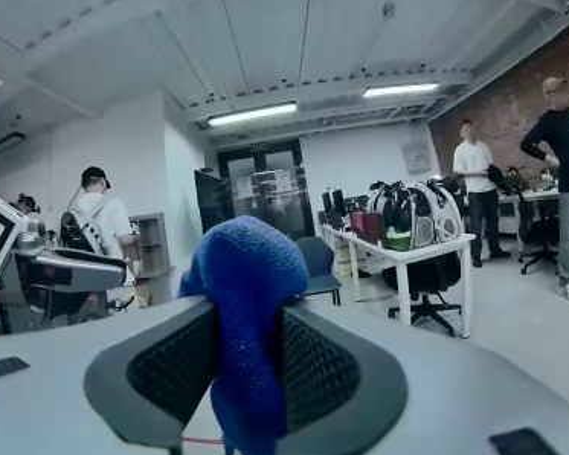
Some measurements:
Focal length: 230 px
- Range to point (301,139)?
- 463 cm
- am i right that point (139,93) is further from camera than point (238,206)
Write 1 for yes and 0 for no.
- 0
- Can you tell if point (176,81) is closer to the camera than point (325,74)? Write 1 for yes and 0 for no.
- 1
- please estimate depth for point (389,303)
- 239 cm
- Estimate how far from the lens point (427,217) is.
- 139 cm
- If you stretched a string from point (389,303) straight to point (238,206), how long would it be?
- 344 cm
